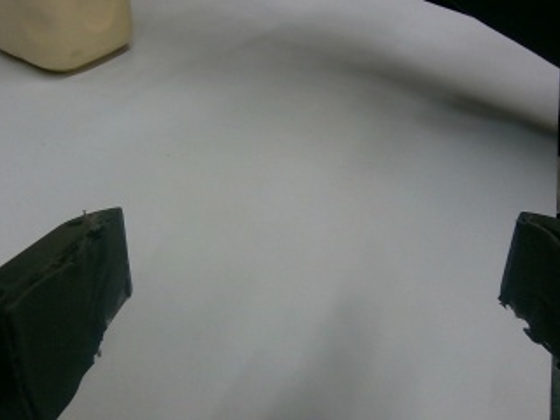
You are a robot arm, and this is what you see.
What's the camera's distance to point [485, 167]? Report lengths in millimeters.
266

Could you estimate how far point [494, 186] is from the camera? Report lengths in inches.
10

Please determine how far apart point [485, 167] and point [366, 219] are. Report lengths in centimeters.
12

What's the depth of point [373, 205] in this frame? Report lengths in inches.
9

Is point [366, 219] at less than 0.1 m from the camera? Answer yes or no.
No.

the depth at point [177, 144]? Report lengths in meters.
0.23

